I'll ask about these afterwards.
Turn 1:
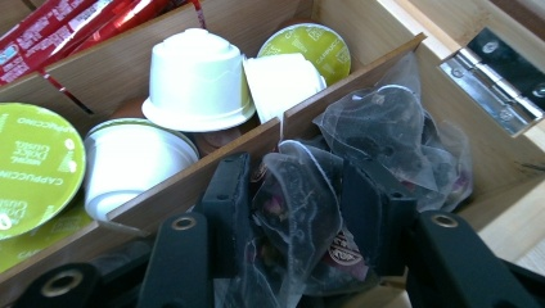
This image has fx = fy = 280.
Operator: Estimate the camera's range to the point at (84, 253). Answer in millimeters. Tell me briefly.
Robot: Depth: 95 mm.
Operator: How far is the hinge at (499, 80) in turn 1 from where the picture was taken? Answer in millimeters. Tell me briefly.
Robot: About 107 mm from the camera.
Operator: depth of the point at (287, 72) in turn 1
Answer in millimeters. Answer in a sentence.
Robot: Its depth is about 124 mm.
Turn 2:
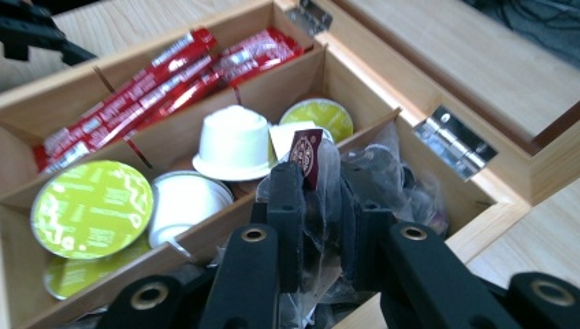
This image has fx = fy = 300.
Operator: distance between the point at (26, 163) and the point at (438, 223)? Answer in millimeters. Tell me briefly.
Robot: Close to 257 mm.
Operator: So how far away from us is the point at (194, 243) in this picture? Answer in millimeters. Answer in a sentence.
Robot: The depth is 142 mm.
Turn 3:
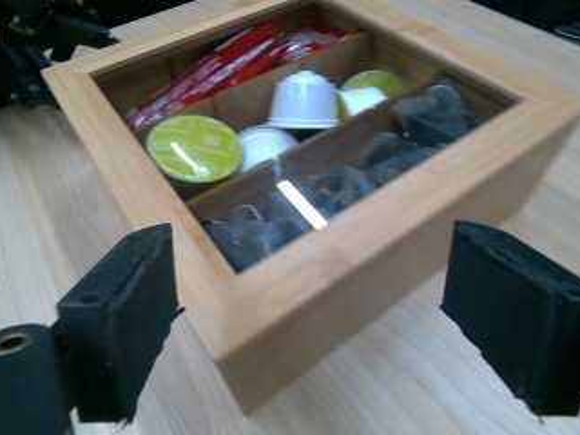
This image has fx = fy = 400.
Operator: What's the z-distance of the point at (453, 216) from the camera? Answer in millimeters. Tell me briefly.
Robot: Close to 192 mm.
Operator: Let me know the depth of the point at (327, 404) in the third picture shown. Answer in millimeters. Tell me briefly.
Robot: Approximately 202 mm.
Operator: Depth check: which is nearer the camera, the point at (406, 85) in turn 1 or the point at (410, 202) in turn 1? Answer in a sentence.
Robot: The point at (410, 202) in turn 1 sits closer.
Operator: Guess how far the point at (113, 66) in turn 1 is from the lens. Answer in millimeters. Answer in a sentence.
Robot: I'd say 124 mm.
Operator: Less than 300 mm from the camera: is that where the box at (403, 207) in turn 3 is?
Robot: yes
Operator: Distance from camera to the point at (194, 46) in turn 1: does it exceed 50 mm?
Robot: yes
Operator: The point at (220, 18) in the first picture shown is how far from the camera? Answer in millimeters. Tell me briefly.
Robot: 134 mm, roughly.
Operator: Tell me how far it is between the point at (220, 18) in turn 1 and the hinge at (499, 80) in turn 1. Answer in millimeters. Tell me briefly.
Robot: Best guess: 121 mm.
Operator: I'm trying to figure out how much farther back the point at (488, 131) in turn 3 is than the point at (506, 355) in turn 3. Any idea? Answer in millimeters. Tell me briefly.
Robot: Just about 123 mm.
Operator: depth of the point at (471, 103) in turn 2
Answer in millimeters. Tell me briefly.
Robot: Around 151 mm.
